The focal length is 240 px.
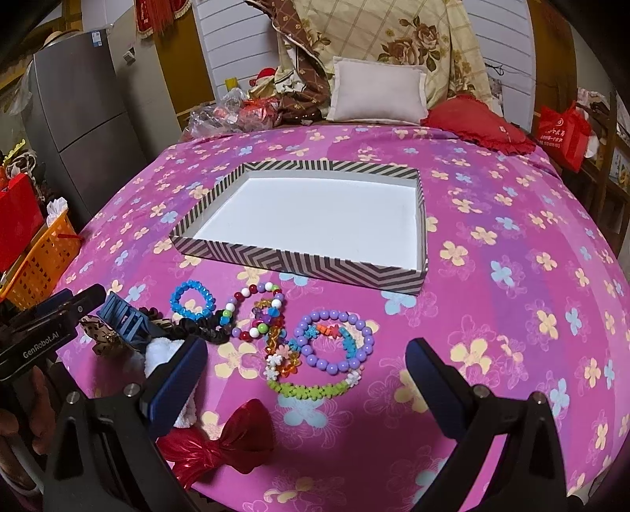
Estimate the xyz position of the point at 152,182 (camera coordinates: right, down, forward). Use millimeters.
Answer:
(-474, -273, 615)

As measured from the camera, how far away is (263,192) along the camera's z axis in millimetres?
407

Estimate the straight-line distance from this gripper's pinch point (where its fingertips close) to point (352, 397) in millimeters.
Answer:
87

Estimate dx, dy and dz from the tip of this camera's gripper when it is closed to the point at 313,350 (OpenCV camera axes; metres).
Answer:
(0.008, 0.035, 0.077)

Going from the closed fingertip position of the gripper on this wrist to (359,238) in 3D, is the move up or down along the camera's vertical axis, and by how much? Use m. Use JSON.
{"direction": "up", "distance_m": 0.076}

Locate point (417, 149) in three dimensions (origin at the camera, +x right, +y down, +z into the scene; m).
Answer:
(0.270, -0.285, 0.476)

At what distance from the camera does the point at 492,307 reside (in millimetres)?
196

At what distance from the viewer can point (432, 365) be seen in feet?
0.26

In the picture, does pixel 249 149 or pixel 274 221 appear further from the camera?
pixel 249 149

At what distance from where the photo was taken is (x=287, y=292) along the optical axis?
0.840ft

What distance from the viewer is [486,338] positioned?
6.93 inches

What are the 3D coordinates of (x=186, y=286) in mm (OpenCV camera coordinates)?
(-148, 21, 279)

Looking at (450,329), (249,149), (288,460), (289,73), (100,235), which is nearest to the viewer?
(288,460)

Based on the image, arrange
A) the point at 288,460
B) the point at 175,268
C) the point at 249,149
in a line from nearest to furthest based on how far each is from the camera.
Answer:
the point at 288,460 → the point at 175,268 → the point at 249,149

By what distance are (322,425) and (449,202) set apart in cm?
35.5

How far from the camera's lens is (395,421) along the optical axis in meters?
0.15

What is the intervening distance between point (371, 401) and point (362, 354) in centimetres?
4.0

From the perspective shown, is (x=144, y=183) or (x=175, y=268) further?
(x=144, y=183)

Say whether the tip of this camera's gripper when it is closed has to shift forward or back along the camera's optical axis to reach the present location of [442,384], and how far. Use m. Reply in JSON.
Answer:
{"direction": "back", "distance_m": 0.059}

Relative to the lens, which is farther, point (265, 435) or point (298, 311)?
point (298, 311)

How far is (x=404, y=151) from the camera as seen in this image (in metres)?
0.47

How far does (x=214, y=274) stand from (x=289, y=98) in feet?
2.97

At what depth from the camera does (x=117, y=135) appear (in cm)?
93.8

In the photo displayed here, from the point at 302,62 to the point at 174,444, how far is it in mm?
1191

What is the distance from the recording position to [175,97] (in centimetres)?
106.7

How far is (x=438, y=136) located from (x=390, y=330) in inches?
23.93
